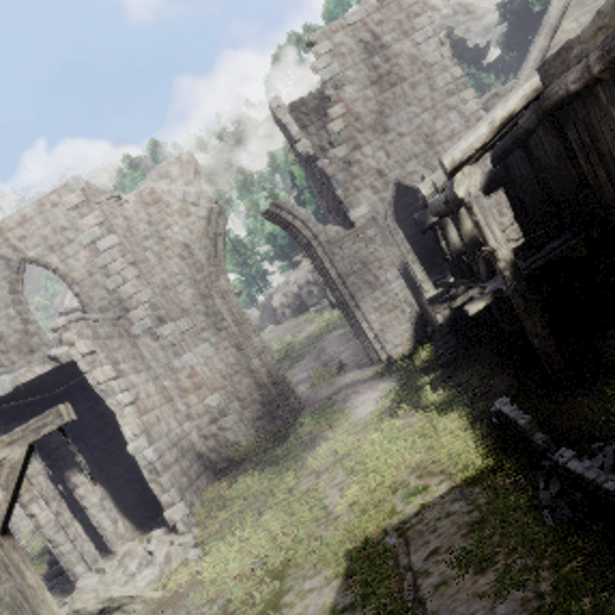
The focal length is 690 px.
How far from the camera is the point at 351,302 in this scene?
24.2 meters

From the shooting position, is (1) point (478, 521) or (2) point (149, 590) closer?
(1) point (478, 521)

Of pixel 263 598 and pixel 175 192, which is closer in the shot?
pixel 263 598

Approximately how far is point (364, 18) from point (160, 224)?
1003cm

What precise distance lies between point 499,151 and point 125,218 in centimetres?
1337

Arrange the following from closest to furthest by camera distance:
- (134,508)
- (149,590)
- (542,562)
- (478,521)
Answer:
(542,562) < (478,521) < (149,590) < (134,508)

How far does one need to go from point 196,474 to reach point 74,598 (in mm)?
6161

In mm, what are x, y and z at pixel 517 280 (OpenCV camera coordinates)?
(4027, -506, 12751)

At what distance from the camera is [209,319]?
24502mm

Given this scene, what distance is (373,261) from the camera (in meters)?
24.4

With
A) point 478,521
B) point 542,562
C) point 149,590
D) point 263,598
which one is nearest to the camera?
point 542,562

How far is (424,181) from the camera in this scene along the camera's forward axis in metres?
17.2

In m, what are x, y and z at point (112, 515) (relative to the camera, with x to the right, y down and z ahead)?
(-6.05, 6.68, 22.67)

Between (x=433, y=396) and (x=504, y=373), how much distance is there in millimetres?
1903

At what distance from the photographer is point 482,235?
12.8 m

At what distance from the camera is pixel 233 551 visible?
14252mm

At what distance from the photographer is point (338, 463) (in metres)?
16.3

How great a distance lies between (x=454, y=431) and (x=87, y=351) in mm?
10263

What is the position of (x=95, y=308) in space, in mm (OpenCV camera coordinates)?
(-6836, 129, 24252)

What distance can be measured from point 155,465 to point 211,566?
18.5ft

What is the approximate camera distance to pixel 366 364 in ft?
83.7

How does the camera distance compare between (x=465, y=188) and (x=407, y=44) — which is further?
(x=407, y=44)

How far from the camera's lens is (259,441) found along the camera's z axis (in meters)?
23.8
